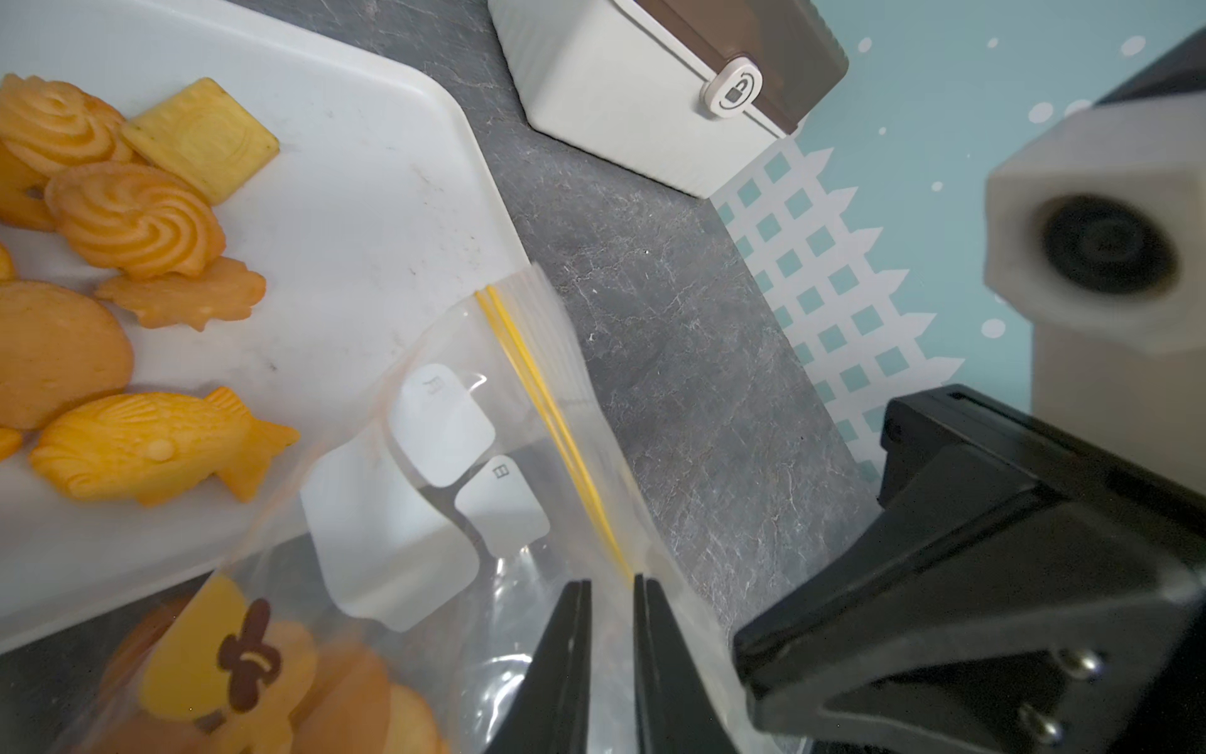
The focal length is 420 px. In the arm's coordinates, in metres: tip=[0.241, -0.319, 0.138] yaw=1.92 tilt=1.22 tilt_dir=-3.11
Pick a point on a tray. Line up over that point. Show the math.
Tray: pixel (370, 224)
Where the gripper would land: (413, 646)
Offset right in the image ~ -0.077 m
Offset up in the image ~ 0.189 m
Image right, in the arm's axes = (cos(yaw), sin(yaw)) = (cos(1.92), sin(1.92)) = (-0.342, 0.940)
Image up, in the arm's axes = (-sin(yaw), cos(yaw)) = (-0.940, -0.342)
Move = offset right * image right + offset up * image up = -0.077 * (-0.342, 0.940) + 0.189 * (-0.940, -0.342) = (-0.151, -0.137) m
Target = tip + move = (0.241, -0.319) + (-0.151, -0.137) = (0.090, -0.456) m
Length of the move = sqrt((-0.151)**2 + (-0.137)**2) = 0.204 m
Lined up to begin with (within 0.02 m)? 0.204 >= 0.02, so no
